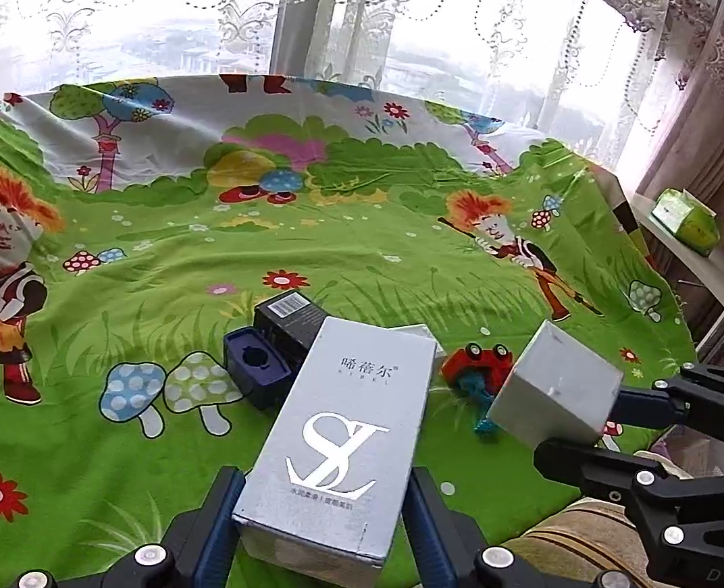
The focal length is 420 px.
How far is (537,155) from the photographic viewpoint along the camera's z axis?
2.090ft

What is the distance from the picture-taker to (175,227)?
0.407m

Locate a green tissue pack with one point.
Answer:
(686, 220)

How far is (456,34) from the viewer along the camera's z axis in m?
0.638

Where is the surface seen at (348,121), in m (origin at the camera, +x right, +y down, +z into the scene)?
(-0.016, -0.268, 0.606)

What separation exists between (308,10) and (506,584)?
28.00 inches

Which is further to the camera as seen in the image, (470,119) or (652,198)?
(652,198)

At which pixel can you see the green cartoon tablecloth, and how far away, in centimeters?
(125, 440), 20.7 centimeters

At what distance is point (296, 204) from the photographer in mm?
504

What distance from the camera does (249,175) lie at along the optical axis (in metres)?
0.505

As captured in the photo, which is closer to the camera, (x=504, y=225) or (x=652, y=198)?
(x=504, y=225)

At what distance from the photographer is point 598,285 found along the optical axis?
0.506m

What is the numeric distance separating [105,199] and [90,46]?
0.907ft

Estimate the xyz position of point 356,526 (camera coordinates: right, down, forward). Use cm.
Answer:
(0.0, 5.6, 8.9)

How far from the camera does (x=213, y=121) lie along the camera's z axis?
513 millimetres

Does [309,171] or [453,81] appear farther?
[453,81]

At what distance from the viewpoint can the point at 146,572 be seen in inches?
2.32

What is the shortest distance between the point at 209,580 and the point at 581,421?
133 millimetres

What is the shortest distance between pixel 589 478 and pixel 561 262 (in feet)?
1.589
